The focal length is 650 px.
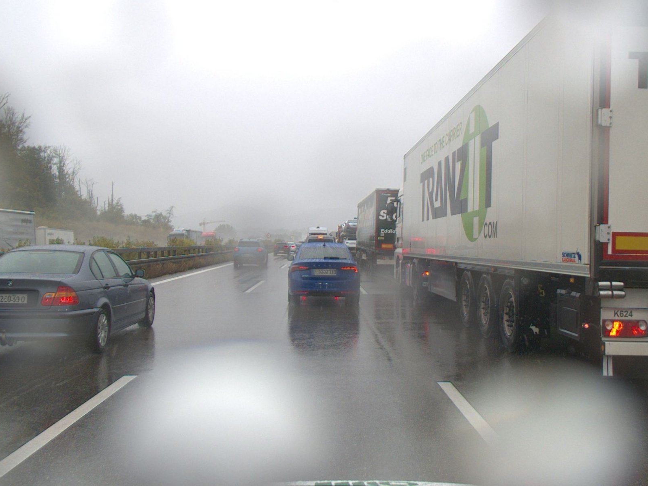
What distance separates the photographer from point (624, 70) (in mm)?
5999

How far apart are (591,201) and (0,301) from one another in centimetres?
648

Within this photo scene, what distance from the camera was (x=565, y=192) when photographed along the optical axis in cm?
616

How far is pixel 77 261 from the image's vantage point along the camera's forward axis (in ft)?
25.4

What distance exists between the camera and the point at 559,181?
20.5 feet

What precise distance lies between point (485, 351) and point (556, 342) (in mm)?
656

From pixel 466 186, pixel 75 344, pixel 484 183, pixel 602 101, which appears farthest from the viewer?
pixel 466 186

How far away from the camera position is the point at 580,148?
20.2 ft

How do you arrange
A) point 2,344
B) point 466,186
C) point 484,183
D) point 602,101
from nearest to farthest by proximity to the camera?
point 602,101, point 2,344, point 484,183, point 466,186

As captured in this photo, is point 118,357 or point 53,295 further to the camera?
point 118,357

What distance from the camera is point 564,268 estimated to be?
248 inches

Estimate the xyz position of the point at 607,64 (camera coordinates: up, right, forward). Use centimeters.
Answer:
(151, 252, 576)

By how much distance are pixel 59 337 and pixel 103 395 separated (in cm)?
156

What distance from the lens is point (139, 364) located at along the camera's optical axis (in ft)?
26.3

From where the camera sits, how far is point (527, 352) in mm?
6309

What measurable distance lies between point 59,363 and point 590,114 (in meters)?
6.30

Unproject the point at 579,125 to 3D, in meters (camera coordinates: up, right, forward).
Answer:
(1.07, 2.45, 6.22)

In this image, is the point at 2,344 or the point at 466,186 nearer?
the point at 2,344

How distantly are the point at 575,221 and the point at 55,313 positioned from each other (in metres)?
5.80

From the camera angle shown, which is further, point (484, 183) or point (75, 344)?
point (484, 183)

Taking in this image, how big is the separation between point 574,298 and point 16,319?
6121mm

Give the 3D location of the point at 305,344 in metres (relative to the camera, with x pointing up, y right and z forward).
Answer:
(-2.21, -0.43, 14.90)

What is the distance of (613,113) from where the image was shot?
6014mm
